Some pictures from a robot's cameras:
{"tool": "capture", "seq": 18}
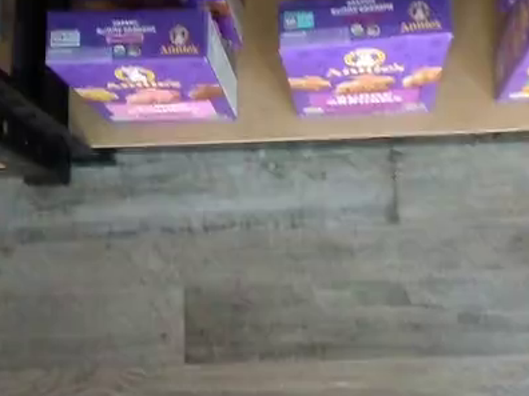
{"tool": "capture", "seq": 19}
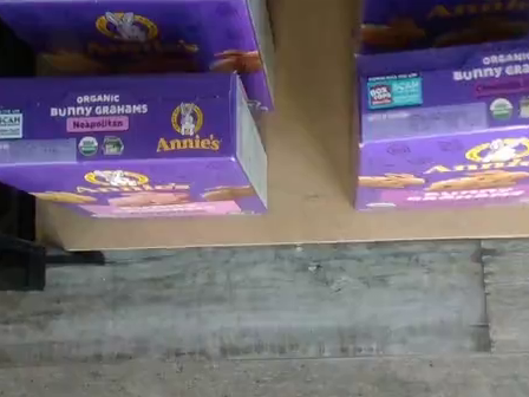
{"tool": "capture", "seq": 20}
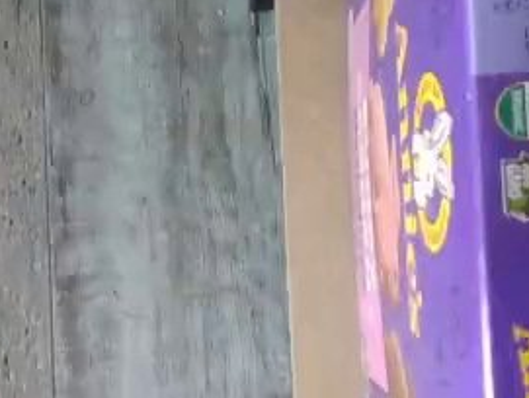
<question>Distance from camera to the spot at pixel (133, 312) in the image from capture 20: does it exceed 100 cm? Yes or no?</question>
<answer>No.</answer>
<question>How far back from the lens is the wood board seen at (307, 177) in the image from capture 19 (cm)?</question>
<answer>About 54.4 cm from the camera.</answer>
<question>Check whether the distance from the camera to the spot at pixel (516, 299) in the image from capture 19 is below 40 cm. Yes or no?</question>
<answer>No.</answer>
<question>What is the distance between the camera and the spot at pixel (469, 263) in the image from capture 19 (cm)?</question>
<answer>58.5 cm, roughly.</answer>
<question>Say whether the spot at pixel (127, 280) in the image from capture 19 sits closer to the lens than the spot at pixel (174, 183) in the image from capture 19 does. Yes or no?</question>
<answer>No.</answer>
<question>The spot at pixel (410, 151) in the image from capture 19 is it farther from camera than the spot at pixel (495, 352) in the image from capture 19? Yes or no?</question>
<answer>No.</answer>
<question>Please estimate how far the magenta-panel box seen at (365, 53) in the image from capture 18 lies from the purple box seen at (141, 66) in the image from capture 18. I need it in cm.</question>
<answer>The distance is about 18.8 cm.</answer>
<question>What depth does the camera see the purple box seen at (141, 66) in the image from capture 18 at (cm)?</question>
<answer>Estimated at 67.5 cm.</answer>
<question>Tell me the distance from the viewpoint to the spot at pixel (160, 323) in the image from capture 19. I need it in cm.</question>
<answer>About 60.4 cm.</answer>
